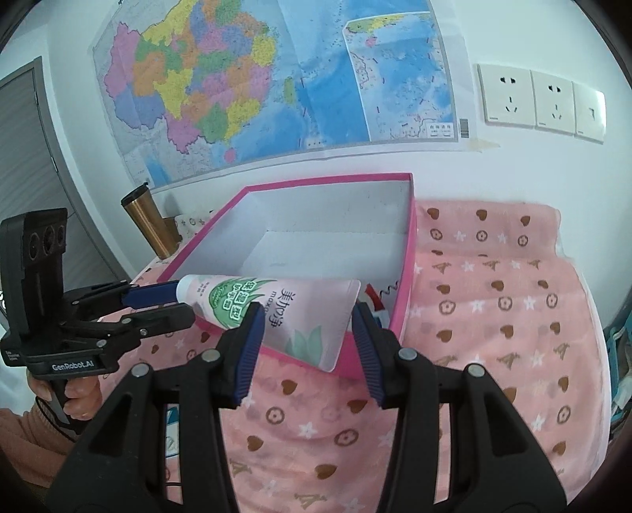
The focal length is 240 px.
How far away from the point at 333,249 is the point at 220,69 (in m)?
0.38

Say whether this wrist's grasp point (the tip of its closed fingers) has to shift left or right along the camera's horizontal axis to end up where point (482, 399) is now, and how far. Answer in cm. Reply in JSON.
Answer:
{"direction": "right", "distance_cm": 5.2}

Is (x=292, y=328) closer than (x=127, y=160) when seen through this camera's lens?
Yes

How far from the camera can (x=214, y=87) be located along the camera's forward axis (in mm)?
350

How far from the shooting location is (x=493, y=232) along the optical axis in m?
0.29

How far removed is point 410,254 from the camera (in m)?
0.20

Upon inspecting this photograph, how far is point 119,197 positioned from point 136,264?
0.56m

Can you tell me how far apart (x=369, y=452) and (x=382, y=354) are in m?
0.16

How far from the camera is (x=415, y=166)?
319 mm

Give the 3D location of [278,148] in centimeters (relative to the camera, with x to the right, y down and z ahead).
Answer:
(-4.9, -17.2, 39.3)

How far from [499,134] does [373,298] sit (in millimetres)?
285

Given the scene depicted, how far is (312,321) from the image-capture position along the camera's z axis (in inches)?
4.62

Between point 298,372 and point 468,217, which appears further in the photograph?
point 468,217

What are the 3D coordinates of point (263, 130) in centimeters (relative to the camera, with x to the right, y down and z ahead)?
(-7.4, -20.2, 37.8)

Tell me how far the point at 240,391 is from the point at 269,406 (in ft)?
0.62

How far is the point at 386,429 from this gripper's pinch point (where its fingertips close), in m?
0.15

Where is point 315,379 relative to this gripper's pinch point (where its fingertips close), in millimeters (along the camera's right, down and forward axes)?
(8, 103, 102)

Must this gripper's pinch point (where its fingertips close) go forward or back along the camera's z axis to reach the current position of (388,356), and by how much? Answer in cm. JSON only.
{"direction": "back", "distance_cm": 5.2}

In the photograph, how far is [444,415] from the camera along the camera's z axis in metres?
0.15

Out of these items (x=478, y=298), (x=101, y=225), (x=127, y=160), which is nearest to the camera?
(x=478, y=298)

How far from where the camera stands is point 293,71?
29.1cm

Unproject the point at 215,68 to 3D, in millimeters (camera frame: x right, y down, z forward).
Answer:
(-161, -319, 323)

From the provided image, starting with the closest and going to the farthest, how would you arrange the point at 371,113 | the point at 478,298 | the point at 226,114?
the point at 478,298 < the point at 371,113 < the point at 226,114

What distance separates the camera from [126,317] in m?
0.12

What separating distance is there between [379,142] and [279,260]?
0.809ft

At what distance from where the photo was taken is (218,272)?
14.84 inches

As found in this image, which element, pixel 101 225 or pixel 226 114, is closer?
pixel 226 114
